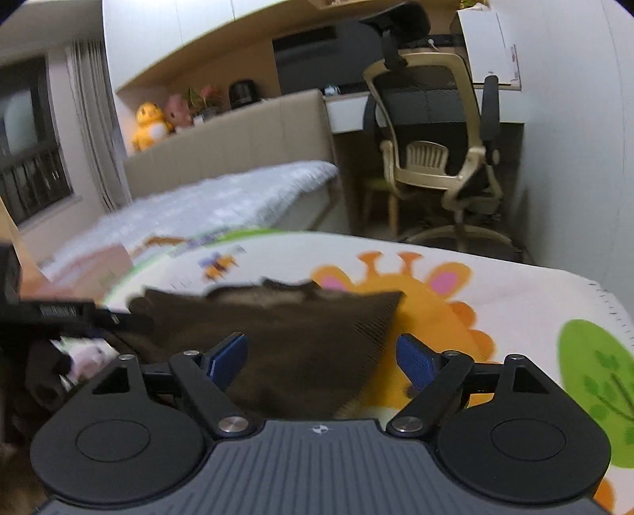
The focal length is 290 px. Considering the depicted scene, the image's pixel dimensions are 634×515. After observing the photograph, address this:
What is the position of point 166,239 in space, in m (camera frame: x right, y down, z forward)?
(-0.400, -0.077, 0.678)

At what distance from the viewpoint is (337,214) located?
1.381 metres

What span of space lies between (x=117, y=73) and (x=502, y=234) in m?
2.659

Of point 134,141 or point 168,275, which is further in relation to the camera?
point 134,141

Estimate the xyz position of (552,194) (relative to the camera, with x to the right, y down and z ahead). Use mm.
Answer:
(895, -293, 867)

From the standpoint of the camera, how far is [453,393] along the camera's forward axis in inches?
2.69

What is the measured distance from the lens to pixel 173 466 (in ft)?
0.130

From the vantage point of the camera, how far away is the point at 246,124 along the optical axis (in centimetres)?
131.1

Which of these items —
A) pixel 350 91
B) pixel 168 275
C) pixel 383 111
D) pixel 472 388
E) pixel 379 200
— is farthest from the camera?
pixel 379 200

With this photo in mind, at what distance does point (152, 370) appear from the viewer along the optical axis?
0.080 metres

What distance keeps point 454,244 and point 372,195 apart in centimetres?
58.3

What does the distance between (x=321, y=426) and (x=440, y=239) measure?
1.400 meters

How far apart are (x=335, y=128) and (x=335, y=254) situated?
110.6 cm

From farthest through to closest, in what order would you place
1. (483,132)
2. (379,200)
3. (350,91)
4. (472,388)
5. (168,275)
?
(379,200) > (350,91) > (483,132) > (168,275) > (472,388)

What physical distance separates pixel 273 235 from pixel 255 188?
0.569 m

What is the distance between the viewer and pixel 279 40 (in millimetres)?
1408

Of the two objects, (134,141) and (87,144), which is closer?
(134,141)

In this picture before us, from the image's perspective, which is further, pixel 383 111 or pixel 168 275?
pixel 383 111

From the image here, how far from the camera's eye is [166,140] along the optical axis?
1495mm

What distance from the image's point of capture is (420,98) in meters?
1.074

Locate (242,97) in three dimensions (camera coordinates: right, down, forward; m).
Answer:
(-0.535, -1.142, 1.671)

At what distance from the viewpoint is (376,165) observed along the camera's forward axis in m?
1.512

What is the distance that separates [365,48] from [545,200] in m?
1.222
